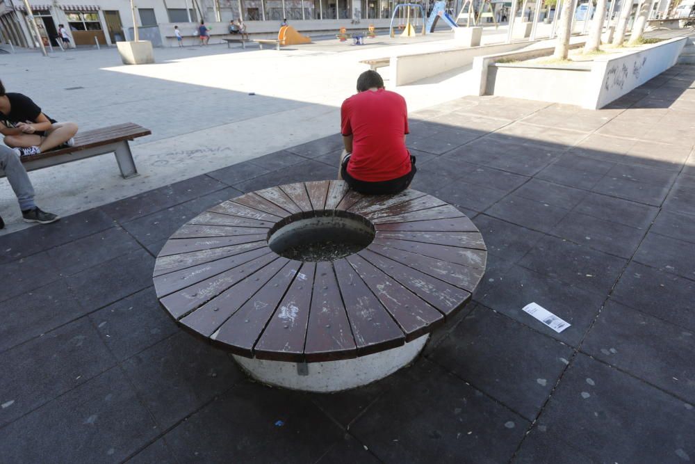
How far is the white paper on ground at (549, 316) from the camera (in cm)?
263.7
